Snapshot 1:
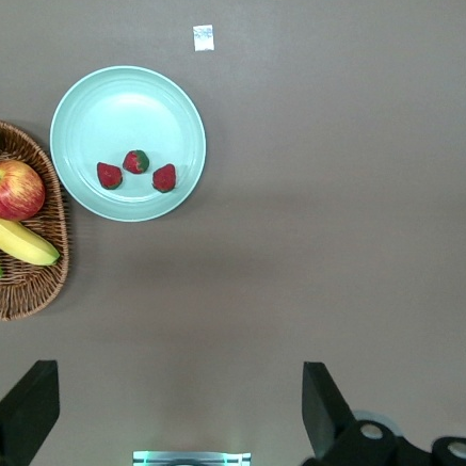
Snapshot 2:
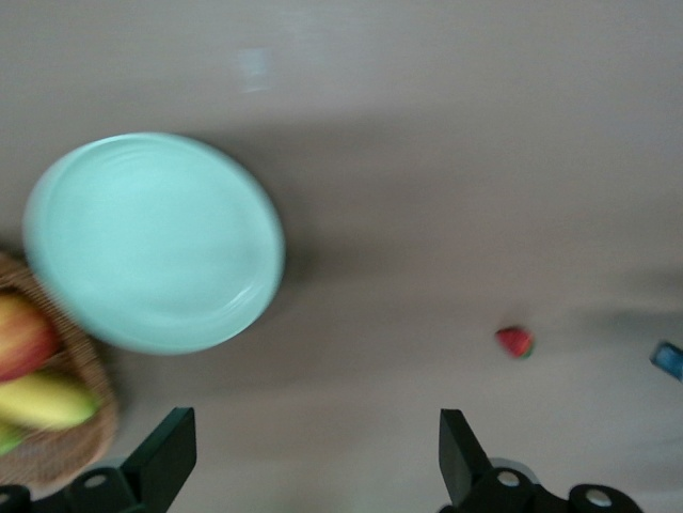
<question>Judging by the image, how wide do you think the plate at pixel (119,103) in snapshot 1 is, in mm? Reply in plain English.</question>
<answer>Close to 201 mm.</answer>
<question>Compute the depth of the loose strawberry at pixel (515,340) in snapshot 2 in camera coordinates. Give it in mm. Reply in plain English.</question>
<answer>Roughly 432 mm.</answer>
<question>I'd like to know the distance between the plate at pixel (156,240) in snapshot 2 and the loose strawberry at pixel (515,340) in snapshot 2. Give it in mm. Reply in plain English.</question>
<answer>Somewhere around 366 mm.</answer>
